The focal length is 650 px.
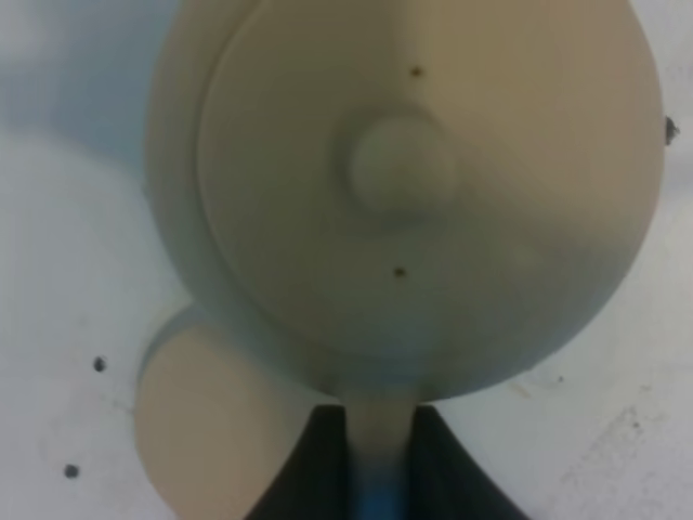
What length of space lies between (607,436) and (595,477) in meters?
0.017

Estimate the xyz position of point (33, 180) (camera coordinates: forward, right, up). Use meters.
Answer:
(0.233, -0.112, 0.030)

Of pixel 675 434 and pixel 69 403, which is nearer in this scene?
pixel 675 434

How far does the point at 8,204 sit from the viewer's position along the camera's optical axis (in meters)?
0.238

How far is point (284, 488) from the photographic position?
0.299 feet

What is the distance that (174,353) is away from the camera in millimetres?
241

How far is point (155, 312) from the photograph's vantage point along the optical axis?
24.1cm

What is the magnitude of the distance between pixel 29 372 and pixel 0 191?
7.4 cm

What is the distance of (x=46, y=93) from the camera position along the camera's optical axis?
221 mm

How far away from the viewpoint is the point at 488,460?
0.757ft

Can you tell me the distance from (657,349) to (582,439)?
0.040 meters

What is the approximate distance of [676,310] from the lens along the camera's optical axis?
0.199 metres

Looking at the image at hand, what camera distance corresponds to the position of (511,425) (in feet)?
0.735

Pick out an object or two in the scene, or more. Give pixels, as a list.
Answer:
- lid (401, 163)

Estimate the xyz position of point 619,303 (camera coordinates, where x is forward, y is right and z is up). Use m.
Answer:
(0.202, 0.082, -0.012)

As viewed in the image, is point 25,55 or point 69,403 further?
point 69,403

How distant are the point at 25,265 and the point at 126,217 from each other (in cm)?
4.8
